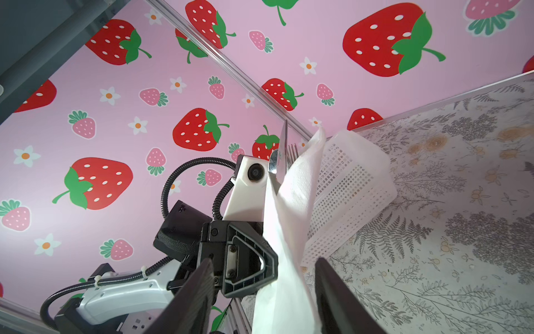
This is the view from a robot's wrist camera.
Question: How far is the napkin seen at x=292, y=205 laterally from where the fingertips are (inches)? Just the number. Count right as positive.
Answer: +1

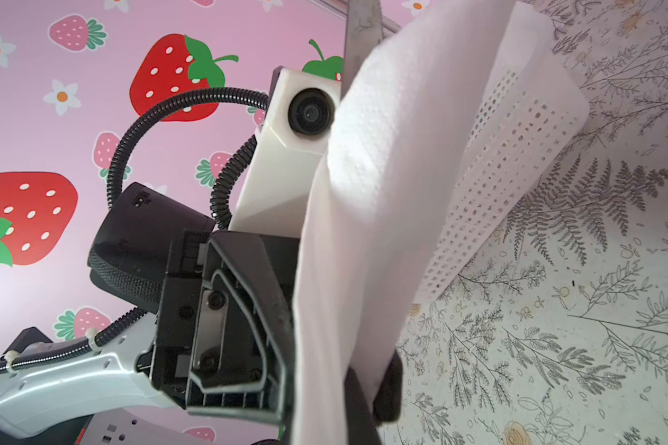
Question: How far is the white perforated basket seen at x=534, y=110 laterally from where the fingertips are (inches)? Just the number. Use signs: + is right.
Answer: +7

